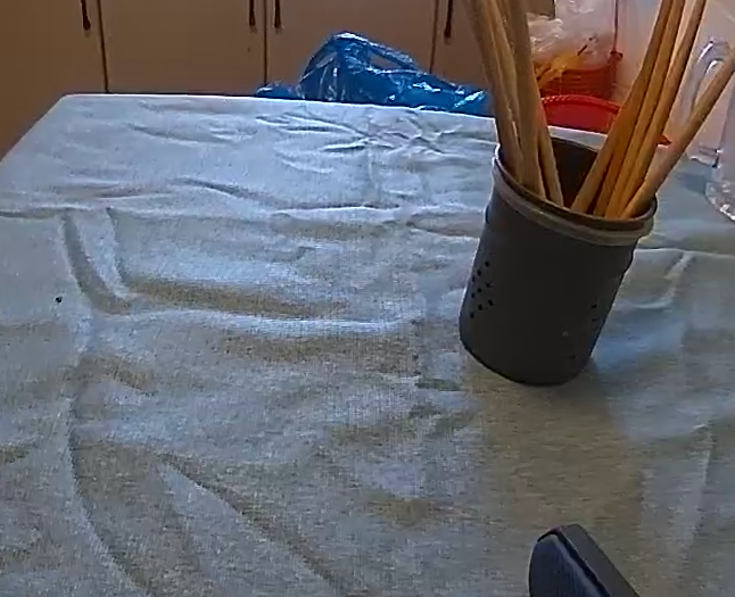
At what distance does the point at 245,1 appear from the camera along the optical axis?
1390mm

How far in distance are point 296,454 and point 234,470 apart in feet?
0.092

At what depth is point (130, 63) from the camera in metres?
1.448

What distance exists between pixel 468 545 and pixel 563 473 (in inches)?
2.52

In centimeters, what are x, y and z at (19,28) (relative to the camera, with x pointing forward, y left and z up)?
(137.2, 76.6, 63.2)

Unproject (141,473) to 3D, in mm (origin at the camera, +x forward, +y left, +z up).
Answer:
(272, 92, -73)

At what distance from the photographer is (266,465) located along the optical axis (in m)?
0.287

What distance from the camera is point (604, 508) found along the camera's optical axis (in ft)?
0.948

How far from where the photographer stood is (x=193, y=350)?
1.109ft

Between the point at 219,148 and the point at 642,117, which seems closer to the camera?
the point at 642,117

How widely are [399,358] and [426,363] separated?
0.54 inches

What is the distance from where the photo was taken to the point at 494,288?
335 millimetres

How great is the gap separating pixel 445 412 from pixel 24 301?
9.15 inches

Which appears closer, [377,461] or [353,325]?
[377,461]

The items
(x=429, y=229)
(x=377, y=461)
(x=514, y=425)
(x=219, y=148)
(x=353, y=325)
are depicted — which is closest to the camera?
(x=377, y=461)

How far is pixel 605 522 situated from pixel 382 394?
0.121 metres

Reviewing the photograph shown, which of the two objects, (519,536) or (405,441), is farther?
(405,441)

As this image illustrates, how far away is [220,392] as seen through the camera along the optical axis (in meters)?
0.317

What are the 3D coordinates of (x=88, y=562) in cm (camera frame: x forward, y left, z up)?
(23.4, 10.2, -10.0)

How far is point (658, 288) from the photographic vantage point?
0.438 meters

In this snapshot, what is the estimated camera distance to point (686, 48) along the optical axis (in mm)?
314

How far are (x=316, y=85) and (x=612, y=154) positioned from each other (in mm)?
738

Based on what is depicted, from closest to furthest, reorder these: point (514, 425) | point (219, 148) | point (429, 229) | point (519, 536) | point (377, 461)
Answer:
point (519, 536) → point (377, 461) → point (514, 425) → point (429, 229) → point (219, 148)
